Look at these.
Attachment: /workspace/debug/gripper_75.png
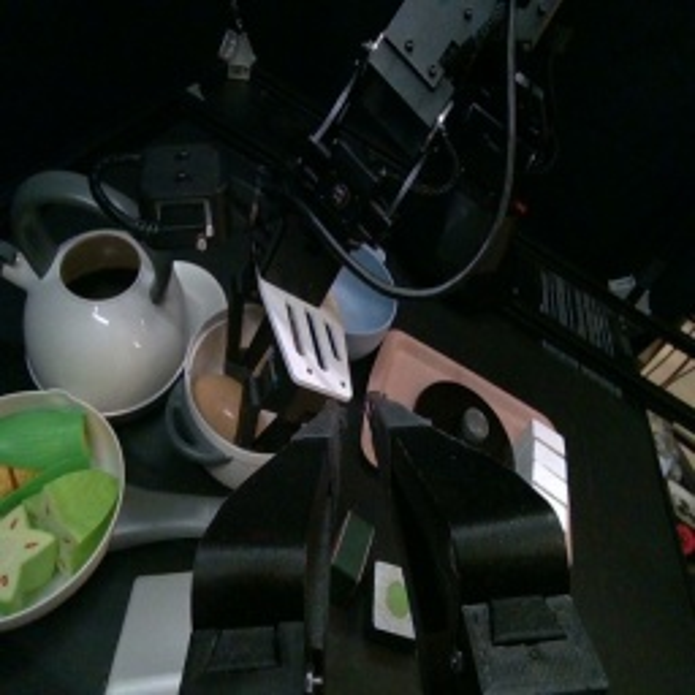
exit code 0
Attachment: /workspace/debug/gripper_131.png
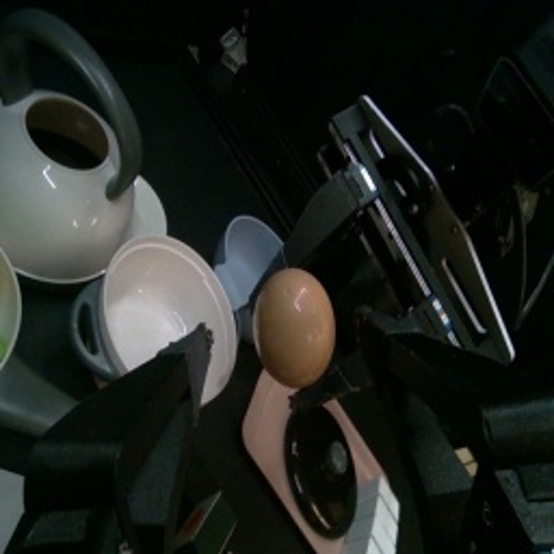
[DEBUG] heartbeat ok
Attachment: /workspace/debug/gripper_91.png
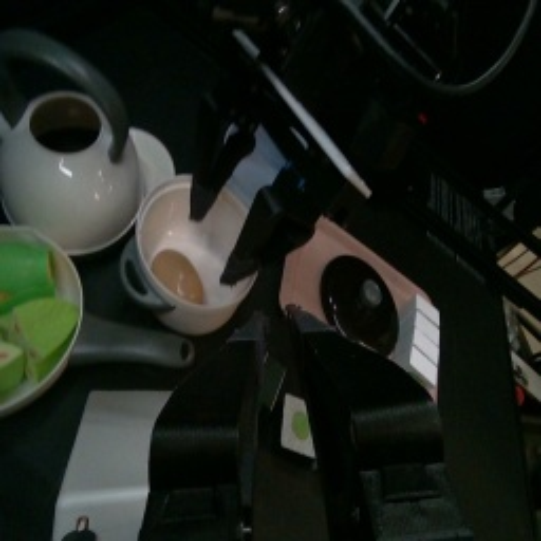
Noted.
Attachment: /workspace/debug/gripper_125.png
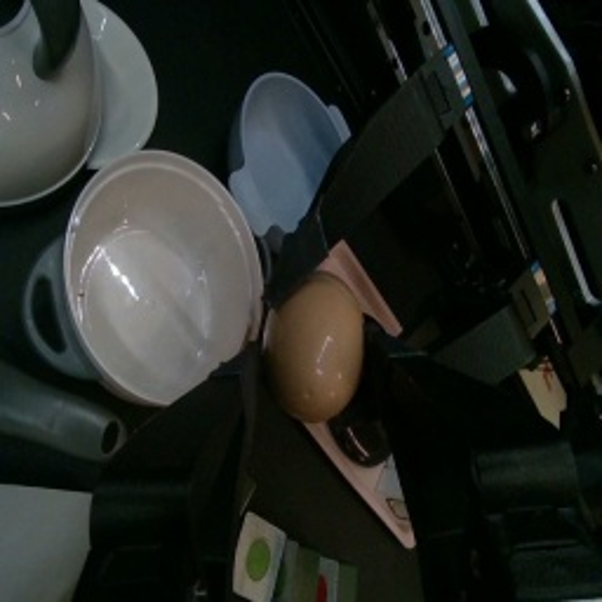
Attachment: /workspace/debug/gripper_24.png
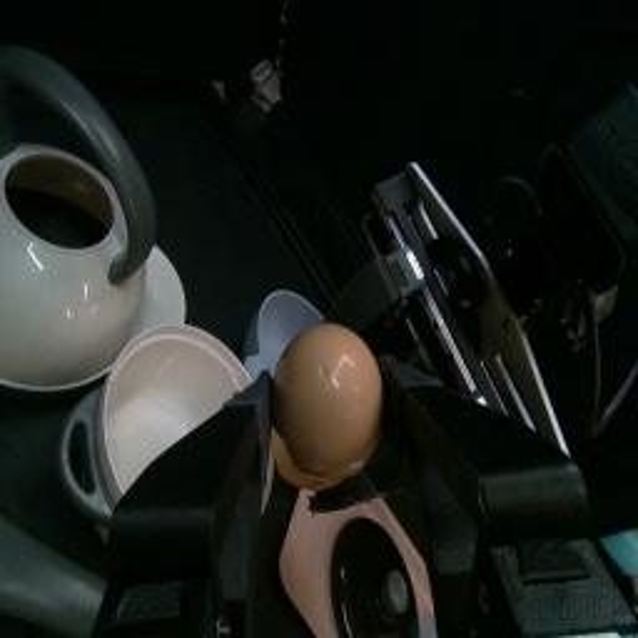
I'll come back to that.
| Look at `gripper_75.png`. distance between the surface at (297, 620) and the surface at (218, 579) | 1.4 cm |
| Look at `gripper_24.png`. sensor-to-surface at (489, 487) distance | 7.3 cm |
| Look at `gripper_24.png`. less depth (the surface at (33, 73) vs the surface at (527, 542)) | The surface at (527, 542) |
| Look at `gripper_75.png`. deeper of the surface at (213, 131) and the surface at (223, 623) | The surface at (213, 131) |
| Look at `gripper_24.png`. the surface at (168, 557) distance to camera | 6.9 cm |
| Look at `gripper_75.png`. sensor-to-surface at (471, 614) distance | 7.0 cm |
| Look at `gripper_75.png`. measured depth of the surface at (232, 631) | 6.9 cm |
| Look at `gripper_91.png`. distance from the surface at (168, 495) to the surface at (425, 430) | 5.6 cm |
